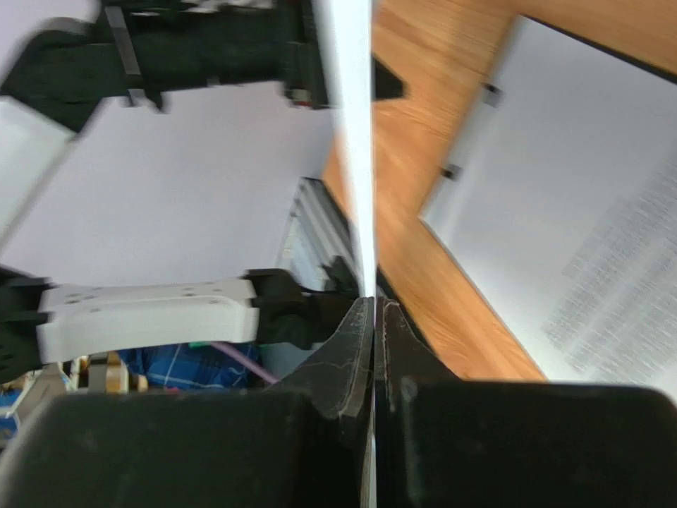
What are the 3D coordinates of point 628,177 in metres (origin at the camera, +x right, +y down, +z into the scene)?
(0.194, -0.051, 0.288)

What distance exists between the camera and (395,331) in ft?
0.352

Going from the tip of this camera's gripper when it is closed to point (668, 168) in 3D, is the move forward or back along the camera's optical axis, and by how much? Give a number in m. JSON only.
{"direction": "forward", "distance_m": 0.116}

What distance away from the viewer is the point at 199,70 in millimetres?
357

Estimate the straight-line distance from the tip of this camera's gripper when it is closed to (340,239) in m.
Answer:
0.523

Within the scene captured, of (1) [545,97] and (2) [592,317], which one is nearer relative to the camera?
(2) [592,317]

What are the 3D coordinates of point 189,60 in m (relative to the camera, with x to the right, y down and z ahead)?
(-0.112, -0.147, 0.352)

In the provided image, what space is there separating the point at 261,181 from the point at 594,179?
58.1cm

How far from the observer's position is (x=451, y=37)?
1.528 ft

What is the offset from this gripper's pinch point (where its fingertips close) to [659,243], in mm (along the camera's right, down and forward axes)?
(190, -24, 119)

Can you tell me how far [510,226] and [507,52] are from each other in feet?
0.513

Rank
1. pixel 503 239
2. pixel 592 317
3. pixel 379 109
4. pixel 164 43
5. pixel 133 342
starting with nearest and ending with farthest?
pixel 592 317 → pixel 164 43 → pixel 503 239 → pixel 133 342 → pixel 379 109

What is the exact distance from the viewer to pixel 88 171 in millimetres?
700

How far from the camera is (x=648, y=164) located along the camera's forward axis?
0.276 metres

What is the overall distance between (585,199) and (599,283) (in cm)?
6.2

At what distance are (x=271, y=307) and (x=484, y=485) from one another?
0.488 metres

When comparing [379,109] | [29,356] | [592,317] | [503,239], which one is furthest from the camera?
[379,109]

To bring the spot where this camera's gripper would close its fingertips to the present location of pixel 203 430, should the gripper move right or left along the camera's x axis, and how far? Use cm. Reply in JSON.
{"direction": "left", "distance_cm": 2.1}

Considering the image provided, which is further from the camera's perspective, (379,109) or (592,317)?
(379,109)

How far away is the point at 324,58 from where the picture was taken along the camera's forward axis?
0.346m

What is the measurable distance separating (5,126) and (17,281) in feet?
0.590

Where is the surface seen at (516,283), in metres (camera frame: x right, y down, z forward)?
(0.149, 0.025, 0.370)

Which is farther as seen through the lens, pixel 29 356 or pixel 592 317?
pixel 29 356

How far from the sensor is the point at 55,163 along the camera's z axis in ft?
1.188

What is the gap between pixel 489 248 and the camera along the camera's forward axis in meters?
0.401

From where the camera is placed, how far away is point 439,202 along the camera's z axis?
18.44 inches
